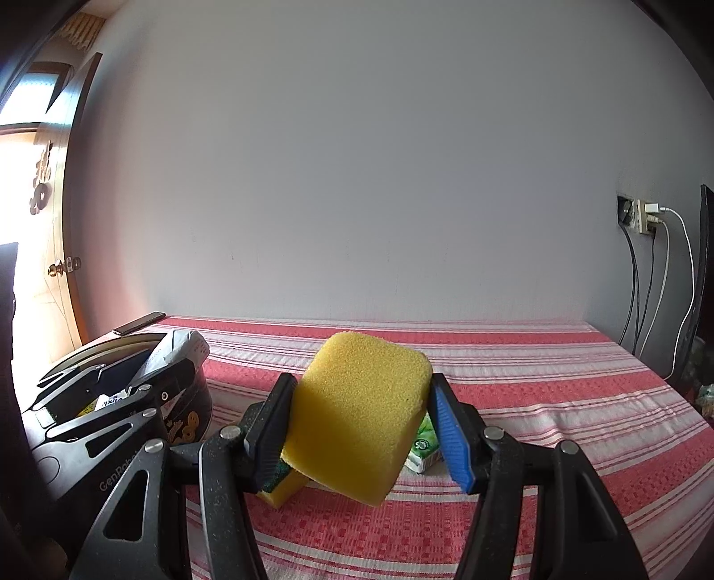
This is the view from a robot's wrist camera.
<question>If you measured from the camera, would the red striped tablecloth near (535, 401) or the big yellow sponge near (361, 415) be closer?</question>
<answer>The big yellow sponge.</answer>
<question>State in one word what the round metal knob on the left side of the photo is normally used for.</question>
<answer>Opening</answer>
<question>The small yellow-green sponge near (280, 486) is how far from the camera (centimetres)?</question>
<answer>~15.1 cm.</answer>
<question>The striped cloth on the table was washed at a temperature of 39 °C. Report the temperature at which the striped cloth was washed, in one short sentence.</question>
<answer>The striped cloth was washed at 39 °C.</answer>
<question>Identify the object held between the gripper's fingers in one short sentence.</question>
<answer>It is a yellow sponge.</answer>
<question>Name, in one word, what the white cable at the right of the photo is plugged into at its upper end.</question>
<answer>Outlet</answer>
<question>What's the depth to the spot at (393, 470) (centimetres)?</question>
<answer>~8.8 cm.</answer>
